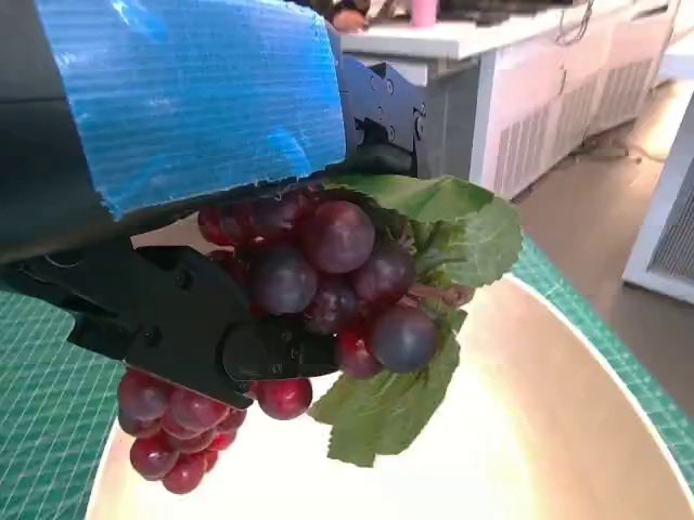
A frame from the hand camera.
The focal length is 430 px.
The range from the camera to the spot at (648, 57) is 2.05 m.
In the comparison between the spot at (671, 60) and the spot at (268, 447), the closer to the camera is the spot at (268, 447).
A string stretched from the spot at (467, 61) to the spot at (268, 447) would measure 1.31 m.
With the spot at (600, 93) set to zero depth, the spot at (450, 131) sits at -0.41 m.
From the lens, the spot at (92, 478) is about 0.23 m away.
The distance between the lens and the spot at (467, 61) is 1.26 m.
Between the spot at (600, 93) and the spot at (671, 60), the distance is 1.25 m.
